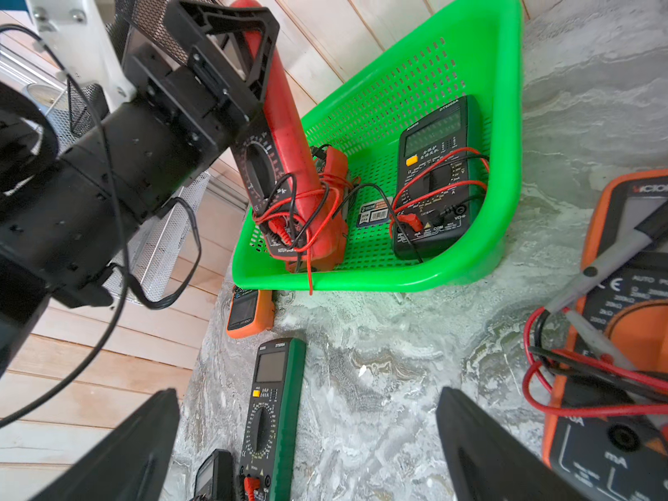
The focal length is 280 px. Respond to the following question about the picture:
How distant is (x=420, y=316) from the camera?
0.948 ft

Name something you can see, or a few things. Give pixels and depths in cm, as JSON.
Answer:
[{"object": "dark green multimeter", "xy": [437, 173], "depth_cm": 28.5}, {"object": "green basket", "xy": [507, 130], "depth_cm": 18.8}, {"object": "red multimeter", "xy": [289, 143], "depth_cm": 22.6}]

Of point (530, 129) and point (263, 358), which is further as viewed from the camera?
point (263, 358)

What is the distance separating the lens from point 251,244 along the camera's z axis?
0.439 m

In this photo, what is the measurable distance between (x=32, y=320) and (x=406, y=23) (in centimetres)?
47.4

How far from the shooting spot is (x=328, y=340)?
1.207 feet

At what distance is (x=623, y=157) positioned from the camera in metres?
0.224

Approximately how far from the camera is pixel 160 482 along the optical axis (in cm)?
7.9

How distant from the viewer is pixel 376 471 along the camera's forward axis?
26.0 centimetres

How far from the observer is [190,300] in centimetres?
69.4

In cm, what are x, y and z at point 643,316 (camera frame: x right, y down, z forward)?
(15.5, 3.1, 15.7)

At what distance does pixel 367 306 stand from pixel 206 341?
47.6cm

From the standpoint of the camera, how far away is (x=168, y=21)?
148 mm

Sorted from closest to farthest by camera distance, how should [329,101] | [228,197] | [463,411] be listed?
1. [463,411]
2. [329,101]
3. [228,197]

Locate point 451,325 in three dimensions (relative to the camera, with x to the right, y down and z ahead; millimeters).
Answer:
(105, 63, 264)

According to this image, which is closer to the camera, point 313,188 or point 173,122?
point 173,122

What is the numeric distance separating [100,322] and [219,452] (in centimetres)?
39.6

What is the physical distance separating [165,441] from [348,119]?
1.307ft
